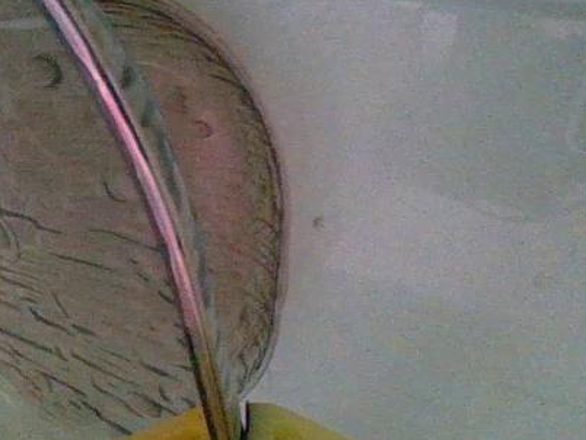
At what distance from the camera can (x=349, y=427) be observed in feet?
0.719

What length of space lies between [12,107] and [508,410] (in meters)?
0.177

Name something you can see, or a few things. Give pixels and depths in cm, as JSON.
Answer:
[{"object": "plastic bin", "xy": [522, 279], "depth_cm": 18.2}, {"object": "smoky plate", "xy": [12, 220], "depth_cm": 12.3}]

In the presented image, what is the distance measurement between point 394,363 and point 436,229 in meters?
0.052

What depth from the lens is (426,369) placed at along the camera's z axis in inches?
7.92

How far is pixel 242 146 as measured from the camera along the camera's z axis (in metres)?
0.186

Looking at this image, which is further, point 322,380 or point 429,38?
point 322,380

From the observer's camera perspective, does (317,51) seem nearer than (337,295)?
Yes

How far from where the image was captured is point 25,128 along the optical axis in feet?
0.369

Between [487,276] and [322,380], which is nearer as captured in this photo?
[487,276]

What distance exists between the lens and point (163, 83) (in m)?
0.180

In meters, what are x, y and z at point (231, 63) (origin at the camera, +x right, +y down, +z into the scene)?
(-0.020, -0.050, 0.181)

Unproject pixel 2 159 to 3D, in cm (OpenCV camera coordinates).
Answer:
(-6.3, -1.3, 11.8)

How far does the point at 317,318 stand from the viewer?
0.675ft

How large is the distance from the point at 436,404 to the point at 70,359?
0.424ft

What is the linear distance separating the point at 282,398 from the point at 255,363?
0.93 inches

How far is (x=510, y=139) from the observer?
0.559 ft

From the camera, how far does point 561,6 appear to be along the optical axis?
157 mm
